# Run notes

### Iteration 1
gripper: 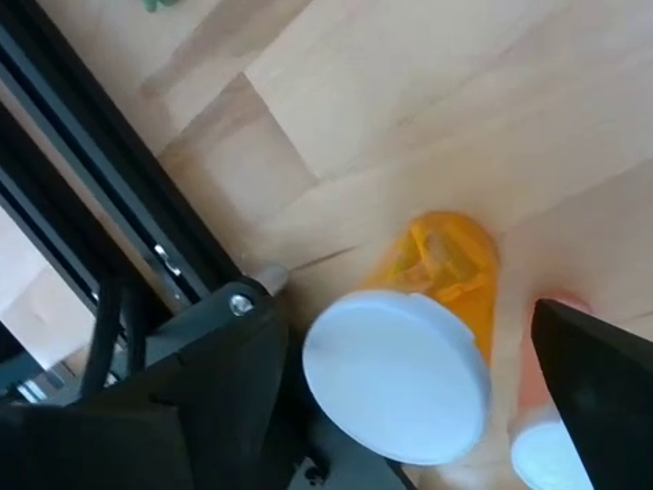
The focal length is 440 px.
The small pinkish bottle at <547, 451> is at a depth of 4 inches.

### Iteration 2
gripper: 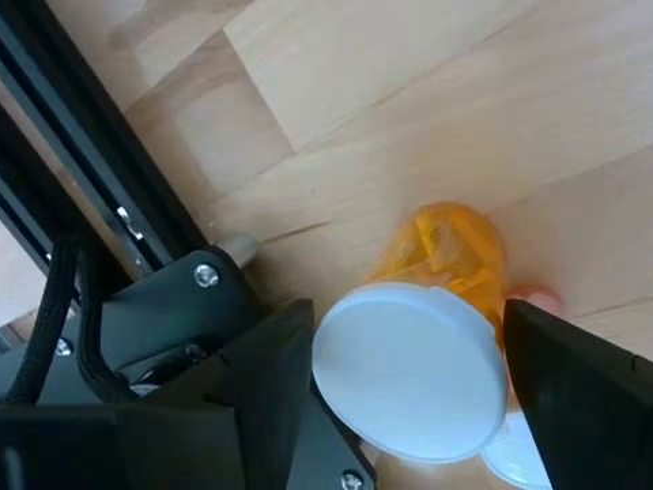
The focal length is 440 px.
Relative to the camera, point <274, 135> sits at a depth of 6 inches.
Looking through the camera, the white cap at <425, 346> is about 3 inches away.
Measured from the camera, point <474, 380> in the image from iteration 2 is 3 inches away.

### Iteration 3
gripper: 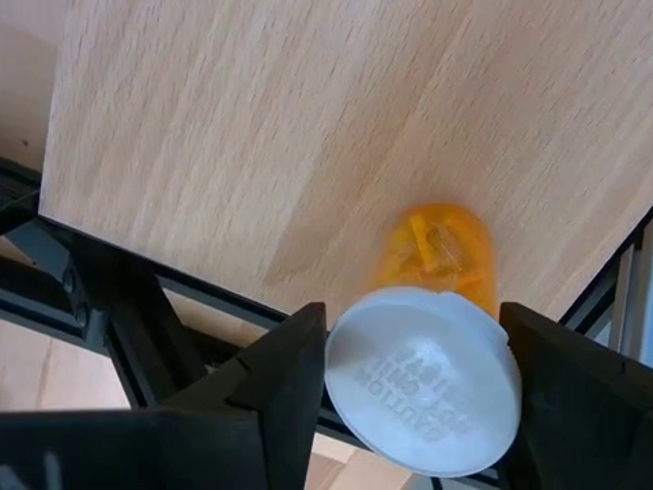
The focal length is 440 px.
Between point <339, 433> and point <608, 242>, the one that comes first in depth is point <608, 242>.
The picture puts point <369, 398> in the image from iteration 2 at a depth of 4 inches.

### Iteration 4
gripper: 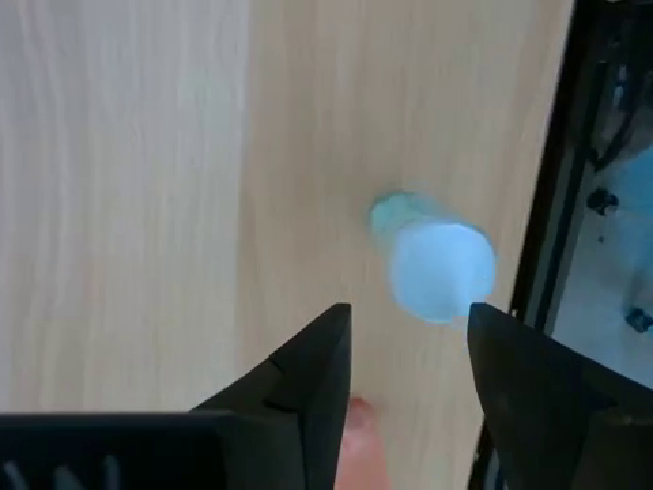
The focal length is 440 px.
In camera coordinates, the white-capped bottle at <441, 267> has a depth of 4 inches.
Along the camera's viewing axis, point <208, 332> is 7 inches out.
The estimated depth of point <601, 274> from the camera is 46 inches.
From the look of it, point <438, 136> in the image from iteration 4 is 6 inches from the camera.
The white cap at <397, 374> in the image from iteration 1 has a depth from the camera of 4 inches.
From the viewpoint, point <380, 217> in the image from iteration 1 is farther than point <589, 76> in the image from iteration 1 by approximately 2 inches.
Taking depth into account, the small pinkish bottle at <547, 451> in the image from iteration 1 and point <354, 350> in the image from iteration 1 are 2 inches apart.
